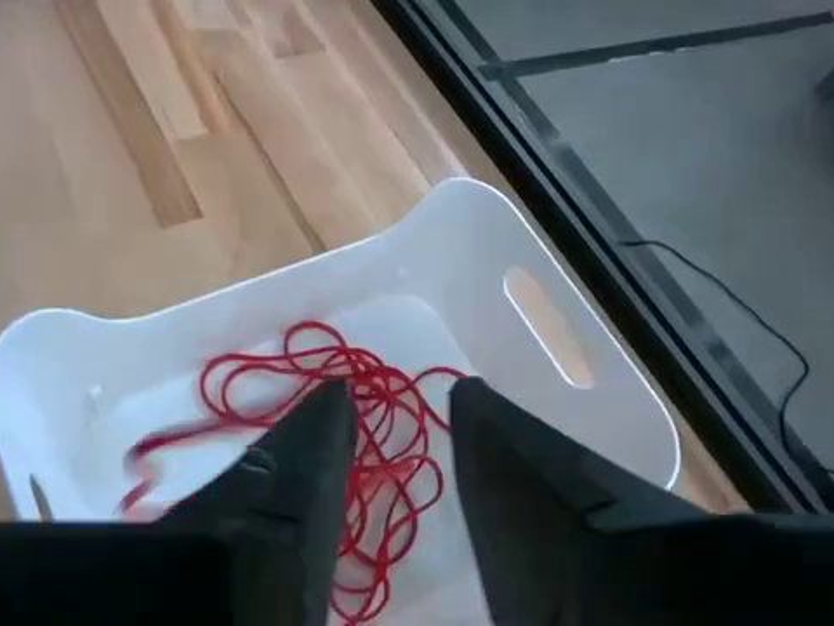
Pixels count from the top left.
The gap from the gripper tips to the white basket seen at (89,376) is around 14.1 centimeters.
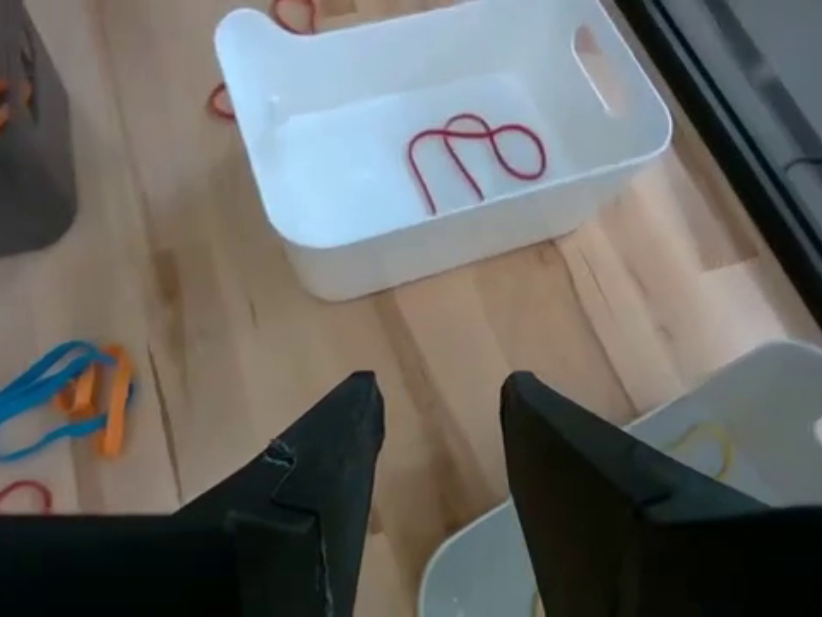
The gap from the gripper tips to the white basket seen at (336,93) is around 27.2 centimeters.
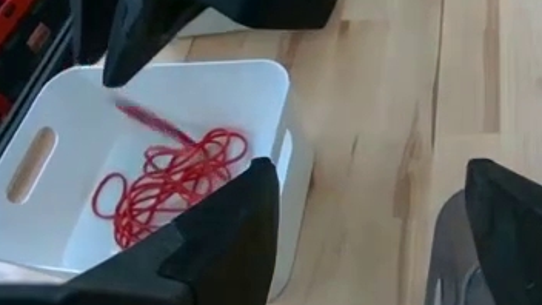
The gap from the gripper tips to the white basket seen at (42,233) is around 32.8 centimeters.
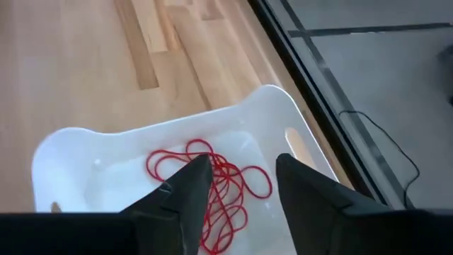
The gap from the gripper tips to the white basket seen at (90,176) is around 16.2 centimeters.
